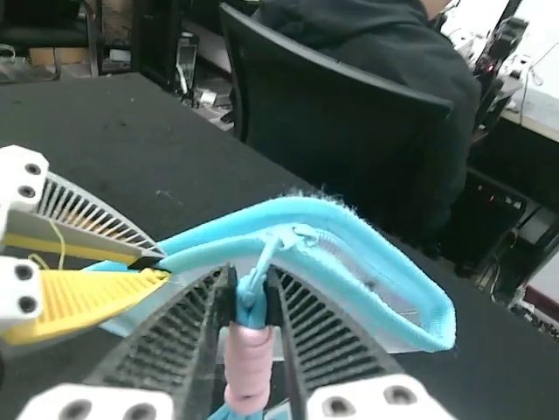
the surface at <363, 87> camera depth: 23 in
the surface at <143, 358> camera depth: 3 in
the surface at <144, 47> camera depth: 75 in
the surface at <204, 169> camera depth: 20 in
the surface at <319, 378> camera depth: 3 in
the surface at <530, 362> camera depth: 16 in
